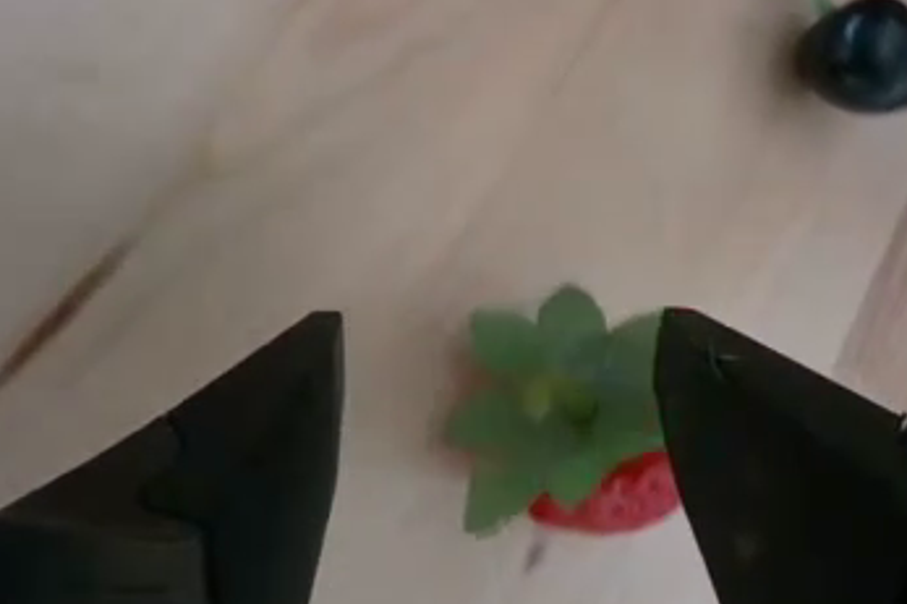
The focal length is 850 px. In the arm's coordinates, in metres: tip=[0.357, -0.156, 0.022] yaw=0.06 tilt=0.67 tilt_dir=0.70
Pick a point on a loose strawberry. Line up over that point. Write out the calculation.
Loose strawberry: pixel (573, 432)
Spot straight below the gripper: (386, 331)
Error right in the picture ≈ 0.020 m
Error up in the picture ≈ -0.014 m
Picture right, in the arm's axes = (cos(yaw), sin(yaw)) = (cos(0.06), sin(0.06)) = (0.998, 0.060)
Picture up, in the arm's axes = (-sin(yaw), cos(yaw)) = (-0.060, 0.998)
Move = error right * picture right + error up * picture up = 0.020 * (0.998, 0.060) + (-0.014) * (-0.060, 0.998) = (0.021, -0.013) m
New position = tip + move = (0.357, -0.156) + (0.021, -0.013) = (0.378, -0.169) m
Length of the move = sqrt(0.021^2 + (-0.013)^2) = 0.025 m
Lined up to begin with (within 0.02 m)? 0.025 >= 0.02, so no
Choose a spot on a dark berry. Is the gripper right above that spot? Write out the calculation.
Dark berry: pixel (863, 53)
Spot straight below the gripper: (386, 331)
Error right in the picture ≈ 0.092 m
Error up in the picture ≈ 0.049 m
Picture right, in the arm's axes = (cos(yaw), sin(yaw)) = (cos(0.06), sin(0.06)) = (0.998, 0.060)
Picture up, in the arm's axes = (-sin(yaw), cos(yaw)) = (-0.060, 0.998)
Move = error right * picture right + error up * picture up = 0.092 * (0.998, 0.060) + 0.049 * (-0.060, 0.998) = (0.089, 0.054) m
New position = tip + move = (0.357, -0.156) + (0.089, 0.054) = (0.446, -0.102) m
Length of the move = sqrt(0.089^2 + 0.054^2) = 0.104 m
Lined up (within 0.02 m)? 0.104 >= 0.02, so no
